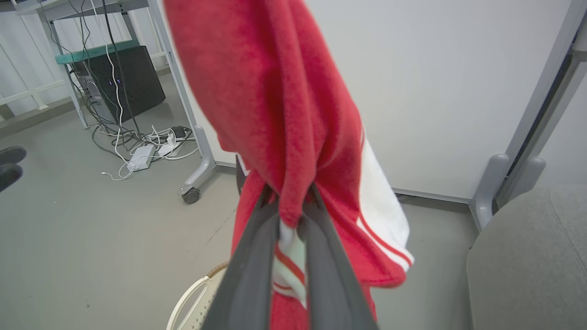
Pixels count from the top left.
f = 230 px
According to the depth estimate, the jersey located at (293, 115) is 7.3 cm from the camera.
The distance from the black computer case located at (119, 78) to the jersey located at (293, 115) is 189.3 cm.
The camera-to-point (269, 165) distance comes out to 8.3 cm.
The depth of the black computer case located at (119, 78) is 146.3 cm.
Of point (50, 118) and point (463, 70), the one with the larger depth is point (50, 118).
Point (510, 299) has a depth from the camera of 28.5 cm.
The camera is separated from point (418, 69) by 50.6 cm.
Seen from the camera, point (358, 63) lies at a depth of 54.4 cm.
